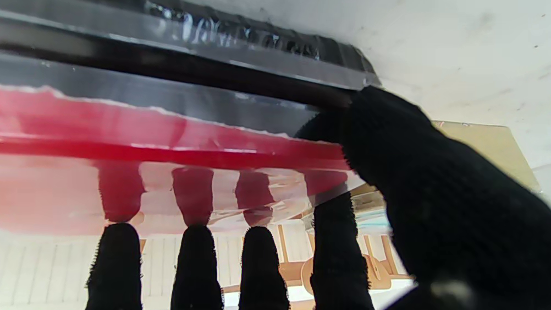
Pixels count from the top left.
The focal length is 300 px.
From where the picture was taken, the spot at [233, 135] is about 9.1 centimetres away.
From where the picture was taken, the spot at [385, 156] is about 7.2 centimetres away.
distance from the spot at [341, 205] to the spot at [375, 170] is roughly 6.9 centimetres
The spot at [528, 35] appears at a camera distance of 13.5 centimetres.
The distance between the lens and the spot at [309, 41] is 11.7 centimetres.
Measured in 3D, the distance from the spot at [528, 35] to the spot at [385, 156] is 12.0 centimetres.
From the viewpoint of this photo, the spot at [341, 205] is 14.0 centimetres away.
